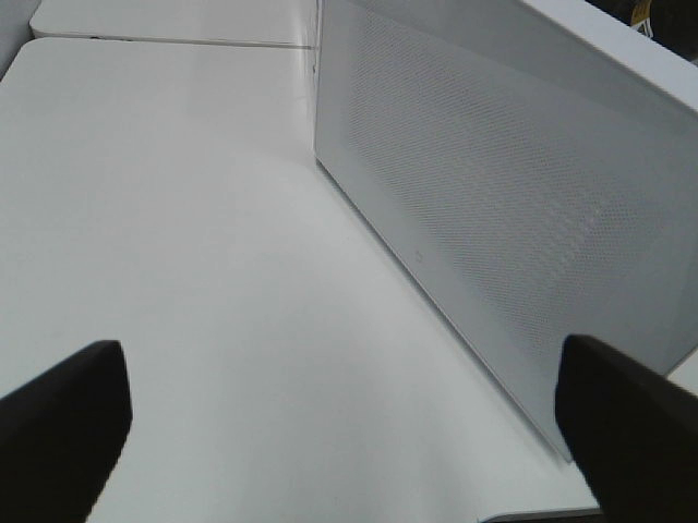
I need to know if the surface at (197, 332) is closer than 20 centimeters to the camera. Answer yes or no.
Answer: no
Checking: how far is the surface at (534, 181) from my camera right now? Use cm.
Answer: 29.5 centimeters
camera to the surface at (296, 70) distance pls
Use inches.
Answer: 25.7 inches
